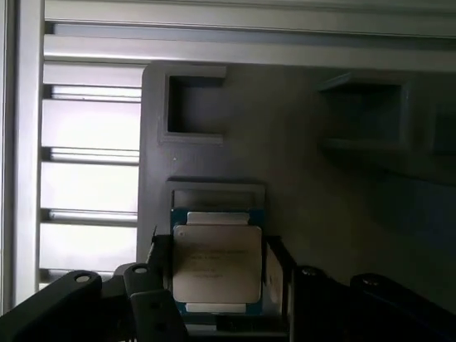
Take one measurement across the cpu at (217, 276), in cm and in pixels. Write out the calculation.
Actual size ≈ 4.8 cm
Opposite edges: (217, 312), (218, 211)
Size in the image = sqrt((218 - 217)^2 + (312 - 211)^2) = 101 px
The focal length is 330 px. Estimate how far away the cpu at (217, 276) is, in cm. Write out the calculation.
Distance = focal length * actual size / size in the image = 330 * 4.8 / 101 = 15.7 cm
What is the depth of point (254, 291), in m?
0.156
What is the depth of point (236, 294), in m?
0.156
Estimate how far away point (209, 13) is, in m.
0.202
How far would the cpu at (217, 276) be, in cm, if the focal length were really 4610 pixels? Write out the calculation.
Distance = focal length * actual size / size in the image = 4610 * 4.8 / 101 = 219.1 cm
